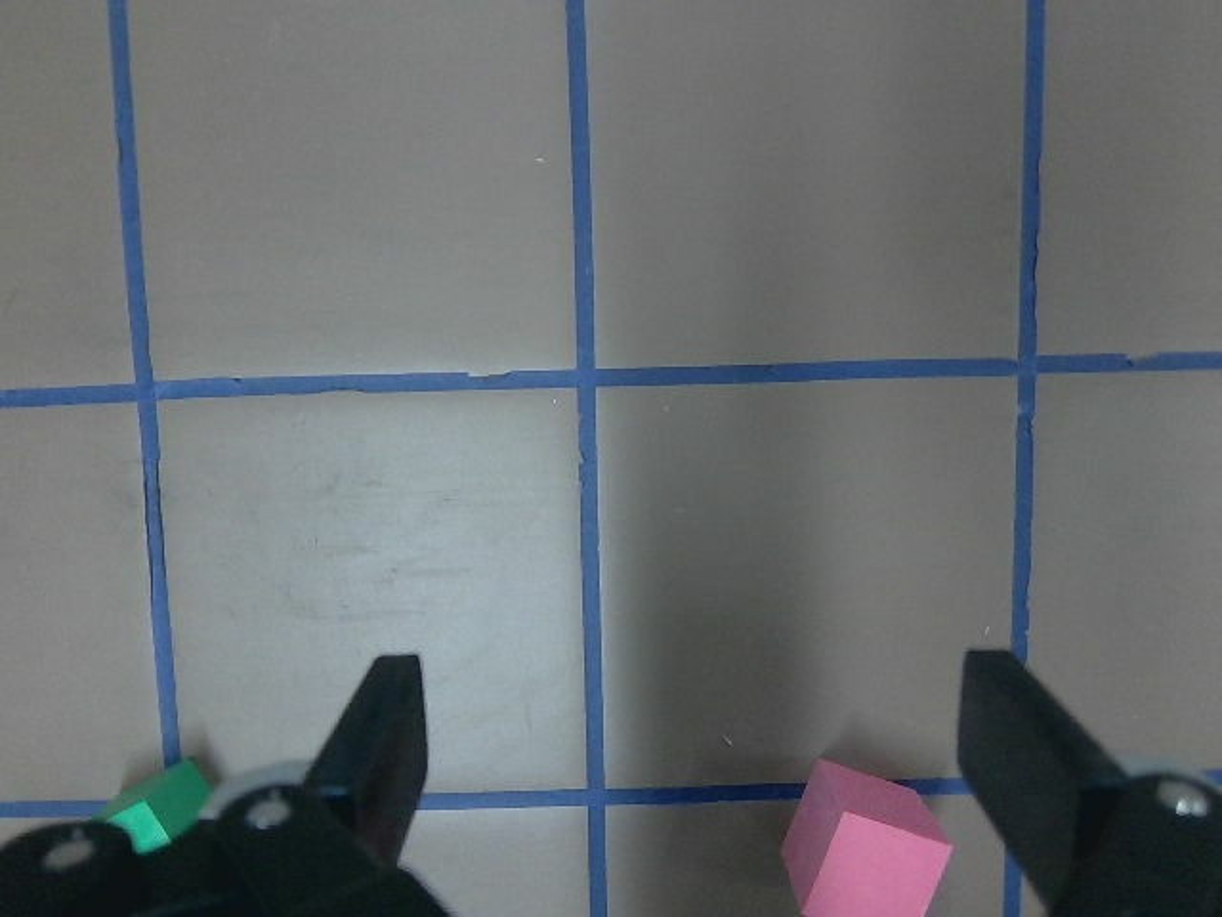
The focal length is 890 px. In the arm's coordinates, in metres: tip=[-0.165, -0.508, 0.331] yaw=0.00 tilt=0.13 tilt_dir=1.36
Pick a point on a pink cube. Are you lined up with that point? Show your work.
Pink cube: pixel (867, 851)
Spot straight below the gripper: (645, 479)
Offset right in the picture ≈ 0.107 m
Offset up in the picture ≈ -0.181 m
Picture right, in the arm's axes = (cos(yaw), sin(yaw)) = (cos(0.00), sin(0.00)) = (1.000, 0.000)
Picture up, in the arm's axes = (-sin(yaw), cos(yaw)) = (0.000, 1.000)
Move = offset right * picture right + offset up * picture up = 0.107 * (1.000, 0.000) + (-0.181) * (0.000, 1.000) = (0.107, -0.181) m
Target = tip + move = (-0.165, -0.508) + (0.107, -0.181) = (-0.058, -0.689) m
Distance to move = sqrt(0.107^2 + (-0.181)^2) = 0.210 m
Lined up (within 0.02 m)? 0.210 >= 0.02, so no
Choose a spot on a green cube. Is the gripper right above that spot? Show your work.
Green cube: pixel (159, 807)
Spot straight below the gripper: (645, 479)
Offset right in the picture ≈ -0.253 m
Offset up in the picture ≈ -0.161 m
Picture right, in the arm's axes = (cos(yaw), sin(yaw)) = (cos(0.00), sin(0.00)) = (1.000, 0.000)
Picture up, in the arm's axes = (-sin(yaw), cos(yaw)) = (0.000, 1.000)
Move = offset right * picture right + offset up * picture up = -0.253 * (1.000, 0.000) + (-0.161) * (0.000, 1.000) = (-0.253, -0.161) m
Target = tip + move = (-0.165, -0.508) + (-0.253, -0.161) = (-0.418, -0.669) m
Distance to move = sqrt((-0.253)^2 + (-0.161)^2) = 0.300 m
Lined up (within 0.02 m)? 0.300 >= 0.02, so no
